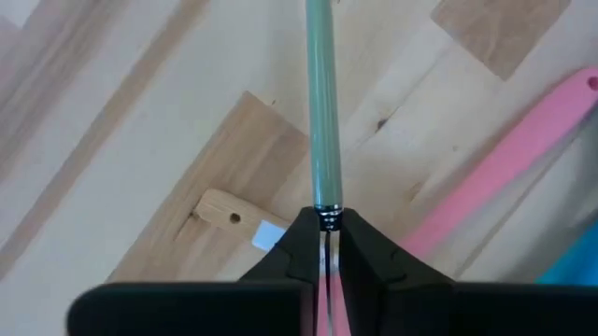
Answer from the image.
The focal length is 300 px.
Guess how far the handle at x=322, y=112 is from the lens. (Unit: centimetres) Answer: About 10.3 cm from the camera.
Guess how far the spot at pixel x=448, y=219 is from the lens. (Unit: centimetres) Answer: About 13.2 cm from the camera.
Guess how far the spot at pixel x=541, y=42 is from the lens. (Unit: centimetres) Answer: About 13.5 cm from the camera.
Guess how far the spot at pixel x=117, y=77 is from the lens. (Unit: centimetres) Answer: About 12.8 cm from the camera.
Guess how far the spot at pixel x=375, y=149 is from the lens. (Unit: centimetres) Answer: About 13.7 cm from the camera.
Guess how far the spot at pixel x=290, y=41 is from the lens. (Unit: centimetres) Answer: About 13.0 cm from the camera.
